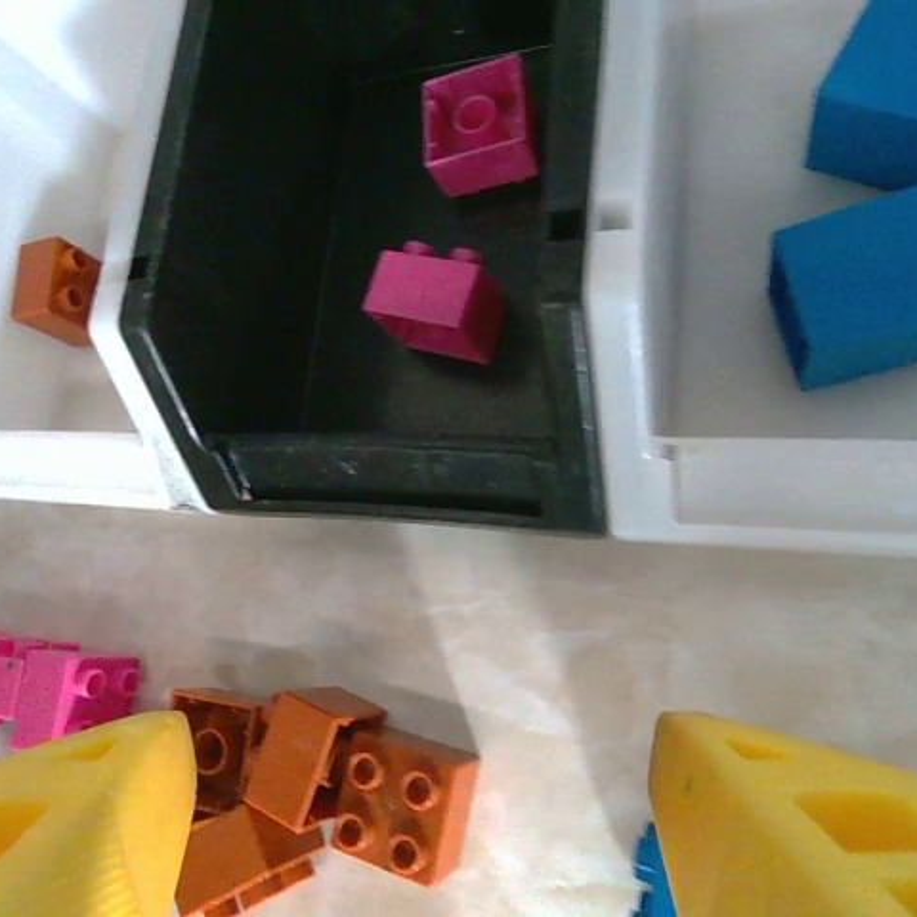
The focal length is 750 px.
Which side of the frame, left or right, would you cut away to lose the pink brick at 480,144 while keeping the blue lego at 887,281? left
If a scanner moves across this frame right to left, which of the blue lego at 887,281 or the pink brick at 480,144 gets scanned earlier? the blue lego
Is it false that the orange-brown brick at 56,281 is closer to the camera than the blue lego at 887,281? yes
